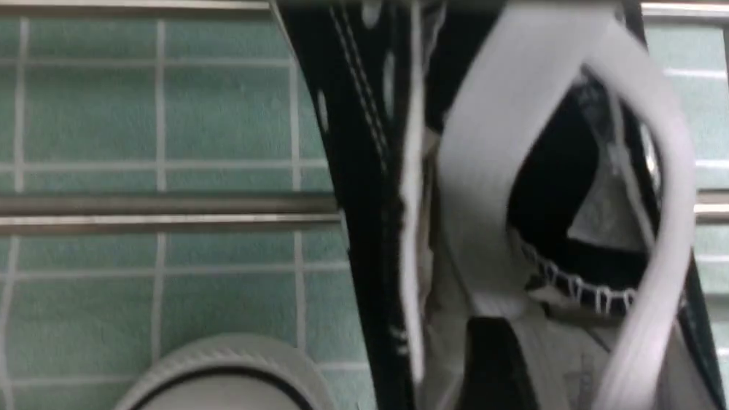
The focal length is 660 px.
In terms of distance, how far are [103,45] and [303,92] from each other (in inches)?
2.87

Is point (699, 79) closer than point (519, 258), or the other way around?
point (519, 258)

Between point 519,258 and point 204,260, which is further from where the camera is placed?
point 204,260

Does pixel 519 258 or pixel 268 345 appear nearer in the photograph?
pixel 519 258

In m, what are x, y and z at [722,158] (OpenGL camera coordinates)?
(0.142, 0.018, -0.264)

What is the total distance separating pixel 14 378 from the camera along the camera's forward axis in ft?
0.720

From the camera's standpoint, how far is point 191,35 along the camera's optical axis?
0.795 feet

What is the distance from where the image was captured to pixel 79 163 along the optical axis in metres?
0.231

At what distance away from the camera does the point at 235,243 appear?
0.235 meters

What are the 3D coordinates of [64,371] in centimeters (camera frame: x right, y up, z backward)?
(-10.1, -5.6, -22.2)

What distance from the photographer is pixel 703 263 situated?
258mm

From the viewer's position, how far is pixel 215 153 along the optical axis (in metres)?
0.237

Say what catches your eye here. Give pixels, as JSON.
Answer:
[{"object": "sneaker", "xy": [366, 159]}]

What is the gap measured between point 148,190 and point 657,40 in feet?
0.671

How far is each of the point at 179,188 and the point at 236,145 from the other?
2.5cm

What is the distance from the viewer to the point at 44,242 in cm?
22.5

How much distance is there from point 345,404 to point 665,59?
18.3 cm

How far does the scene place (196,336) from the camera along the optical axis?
0.751 ft
